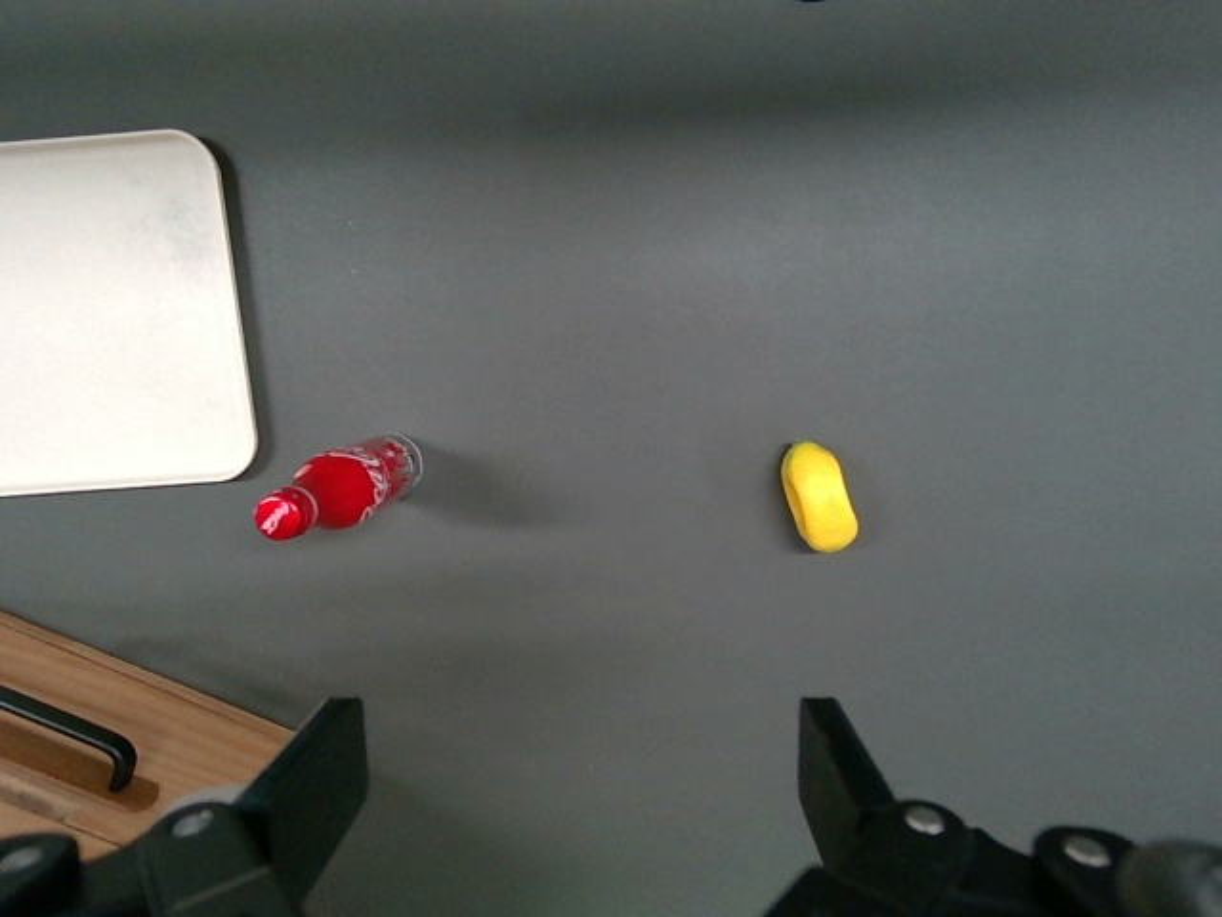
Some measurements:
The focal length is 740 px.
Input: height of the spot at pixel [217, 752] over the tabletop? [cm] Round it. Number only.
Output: 5
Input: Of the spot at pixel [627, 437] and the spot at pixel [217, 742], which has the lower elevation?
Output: spot at pixel [627, 437]
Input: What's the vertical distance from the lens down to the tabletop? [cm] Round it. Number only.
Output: 57
